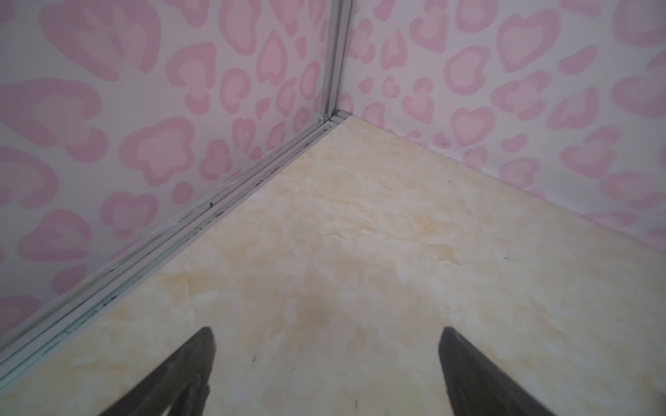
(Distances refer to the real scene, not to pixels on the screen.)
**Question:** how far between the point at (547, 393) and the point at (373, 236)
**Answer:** Somewhere around 214mm.

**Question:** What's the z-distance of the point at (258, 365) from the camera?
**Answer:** Looks like 206mm.

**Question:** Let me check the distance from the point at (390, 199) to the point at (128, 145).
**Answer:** Somewhere around 337mm.

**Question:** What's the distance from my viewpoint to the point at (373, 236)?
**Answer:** Estimated at 312mm.

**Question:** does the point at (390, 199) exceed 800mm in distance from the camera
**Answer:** No.

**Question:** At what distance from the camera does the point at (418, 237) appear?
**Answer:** 322mm from the camera.

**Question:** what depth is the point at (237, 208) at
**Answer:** Close to 316mm.

